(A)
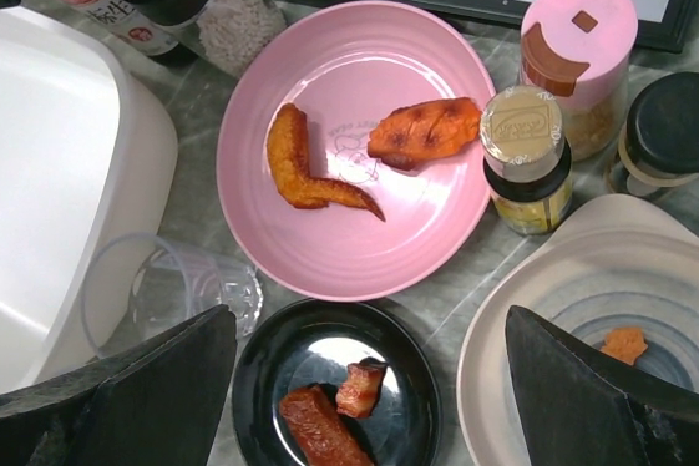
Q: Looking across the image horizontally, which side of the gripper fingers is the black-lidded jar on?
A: right
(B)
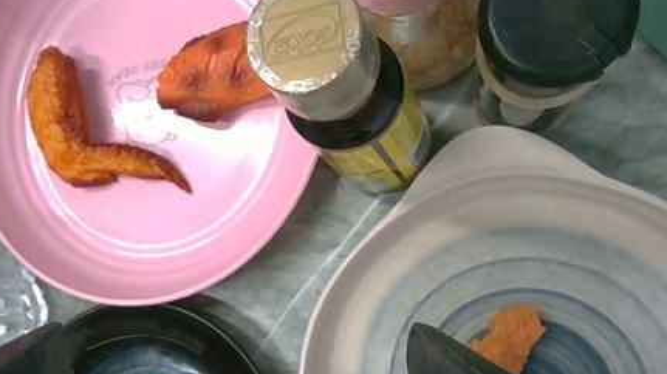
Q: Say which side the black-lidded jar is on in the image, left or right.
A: right
